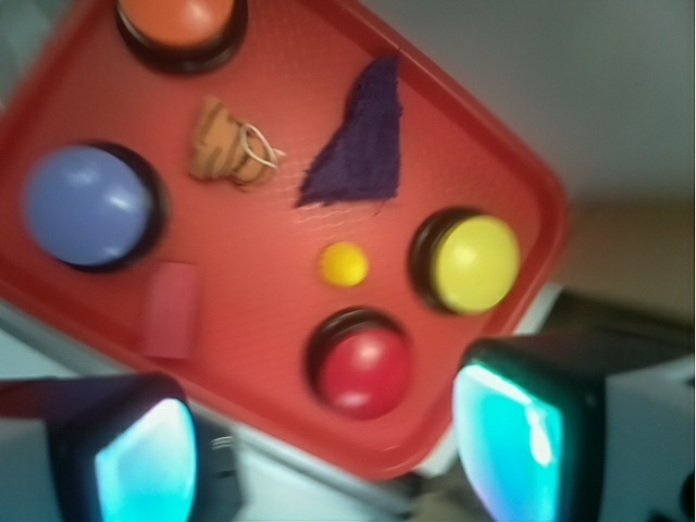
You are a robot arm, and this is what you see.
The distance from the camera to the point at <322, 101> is 25 cm.
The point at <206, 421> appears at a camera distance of 25 cm.
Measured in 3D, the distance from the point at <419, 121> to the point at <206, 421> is 27 cm.
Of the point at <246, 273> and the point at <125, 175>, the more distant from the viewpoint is the point at <246, 273>.
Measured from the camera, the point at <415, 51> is 25 cm away.
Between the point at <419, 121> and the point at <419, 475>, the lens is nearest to the point at <419, 121>.
